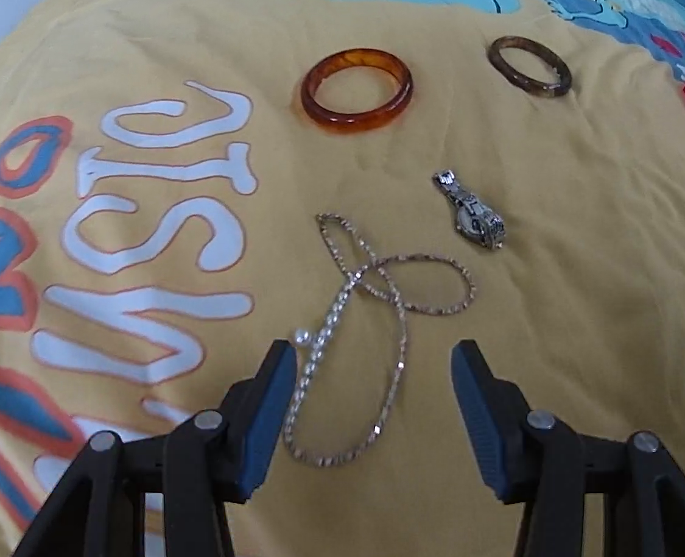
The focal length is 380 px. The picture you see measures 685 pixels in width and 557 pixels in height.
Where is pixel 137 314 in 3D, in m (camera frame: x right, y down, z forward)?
(-0.094, 0.018, 0.152)

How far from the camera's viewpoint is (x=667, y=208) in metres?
0.190

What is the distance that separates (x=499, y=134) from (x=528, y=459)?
0.676 ft

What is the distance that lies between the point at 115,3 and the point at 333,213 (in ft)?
1.428

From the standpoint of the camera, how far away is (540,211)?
18.9 cm

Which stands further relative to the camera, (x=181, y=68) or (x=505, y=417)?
(x=181, y=68)

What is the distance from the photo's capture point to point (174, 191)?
18.7cm

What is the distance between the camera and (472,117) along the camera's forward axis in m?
0.219

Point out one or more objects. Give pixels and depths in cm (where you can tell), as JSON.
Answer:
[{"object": "amber bangle", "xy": [357, 91]}, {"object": "dark brown bangle", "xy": [530, 66]}, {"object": "tangled silver chain necklace", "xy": [361, 320]}, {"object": "small silver watch", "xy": [472, 218], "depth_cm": 18.6}]

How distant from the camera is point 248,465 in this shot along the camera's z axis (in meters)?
0.072

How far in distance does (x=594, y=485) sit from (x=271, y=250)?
157 mm

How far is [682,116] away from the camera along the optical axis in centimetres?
23.4

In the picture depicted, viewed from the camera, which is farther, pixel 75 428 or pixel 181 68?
pixel 181 68

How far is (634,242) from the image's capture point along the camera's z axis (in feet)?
0.587

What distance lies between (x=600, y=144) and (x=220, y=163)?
0.260 metres

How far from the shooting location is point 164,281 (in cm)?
16.2

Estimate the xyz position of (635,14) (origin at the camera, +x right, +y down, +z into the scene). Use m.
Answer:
(0.459, -0.414, 0.341)

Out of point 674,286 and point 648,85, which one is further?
point 648,85
